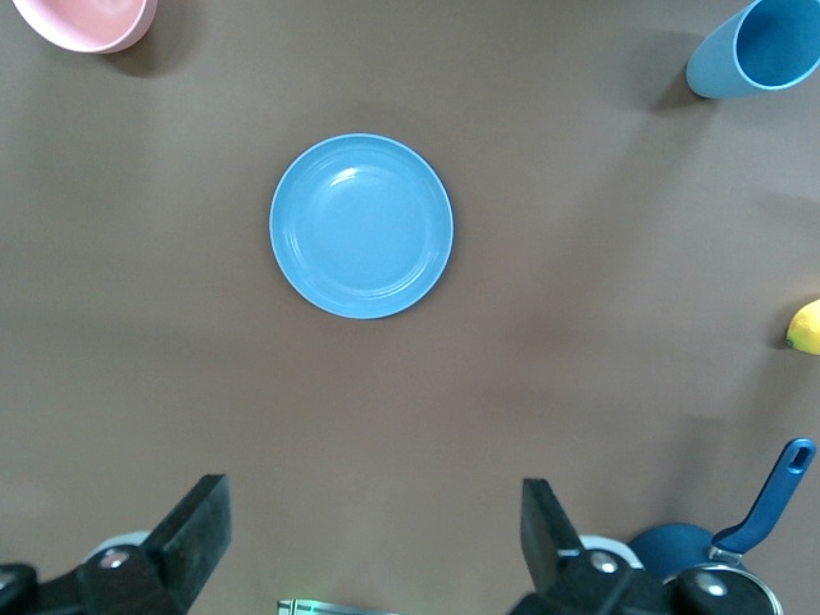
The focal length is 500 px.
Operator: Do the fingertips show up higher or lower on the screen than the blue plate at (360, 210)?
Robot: lower
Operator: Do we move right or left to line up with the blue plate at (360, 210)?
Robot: left
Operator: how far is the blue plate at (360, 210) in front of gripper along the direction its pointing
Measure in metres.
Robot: 0.401 metres
